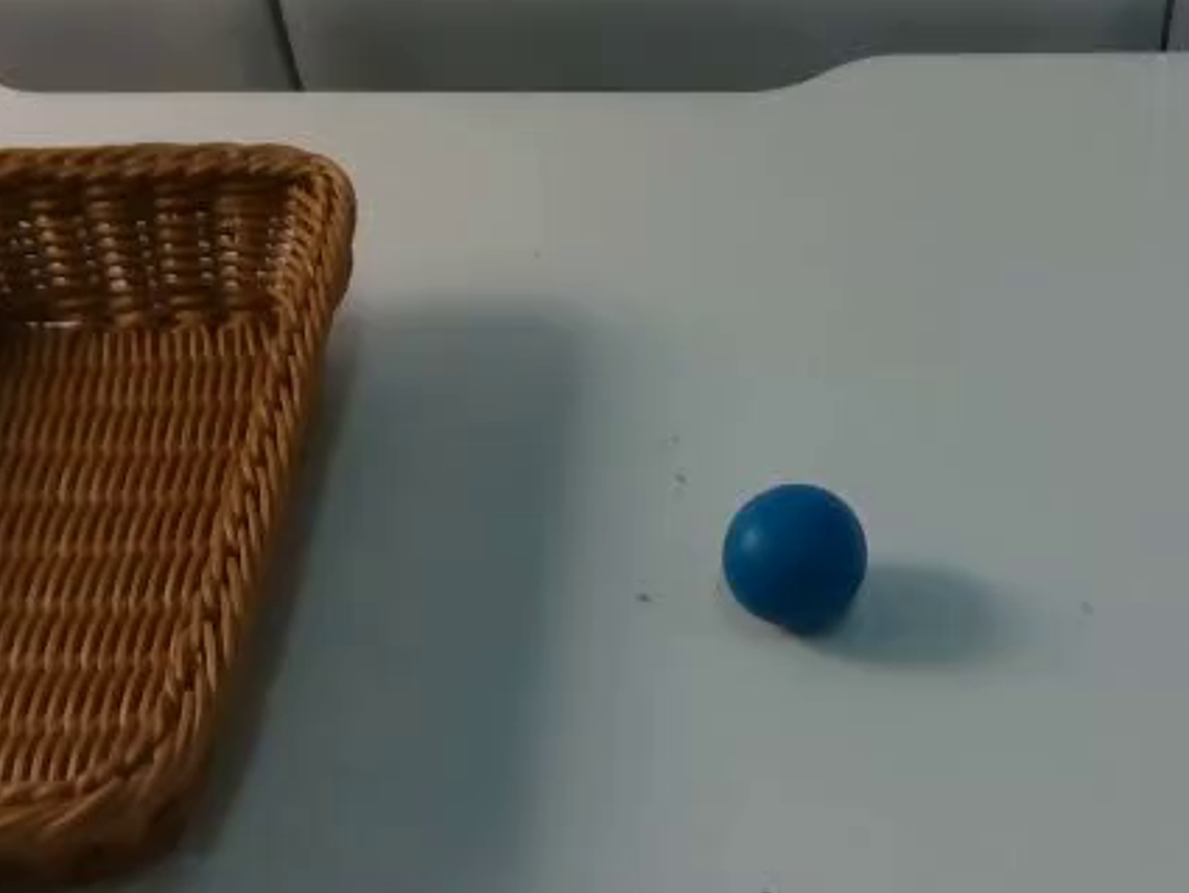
Input: Of the two sideways gaps around the ball, is the gap to the left border the larger one?
Output: yes
Input: Suppose the picture is rotated 270 degrees clockwise. Is the ball then in the top or bottom half?
Output: top
